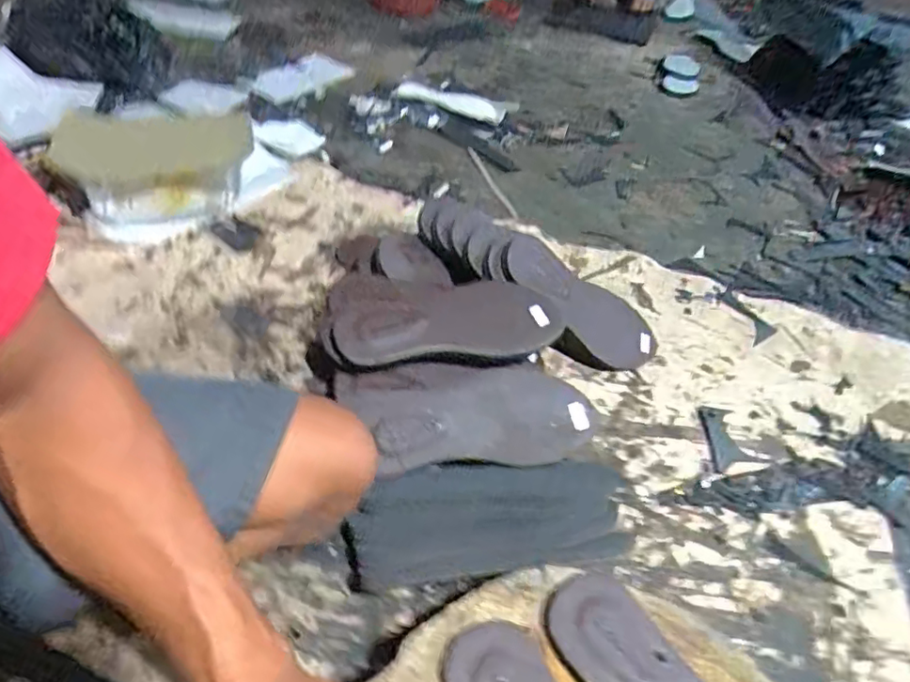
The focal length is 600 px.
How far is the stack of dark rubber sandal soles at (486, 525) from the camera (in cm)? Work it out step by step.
Edge pixels: (343, 534), (616, 493)
Physical size ≈ 25.8 cm
Size in pixels = √((616 − 343)² + (534 − 493)²) = 276 px
Depth = focal length × physical size ÷ size in pixels = 600 × 25.8 ÷ 276 = 56.1 cm
